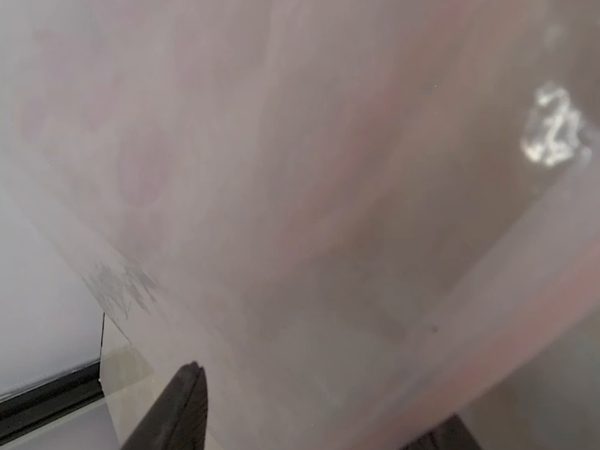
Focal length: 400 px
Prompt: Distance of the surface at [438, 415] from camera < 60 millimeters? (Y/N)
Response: N.

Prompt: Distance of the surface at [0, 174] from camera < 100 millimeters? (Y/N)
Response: N.

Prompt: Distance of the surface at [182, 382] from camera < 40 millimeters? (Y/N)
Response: N.

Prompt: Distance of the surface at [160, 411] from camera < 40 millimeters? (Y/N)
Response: N.

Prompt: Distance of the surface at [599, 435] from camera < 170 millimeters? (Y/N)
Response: Y.

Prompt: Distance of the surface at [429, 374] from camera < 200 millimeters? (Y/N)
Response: Y.

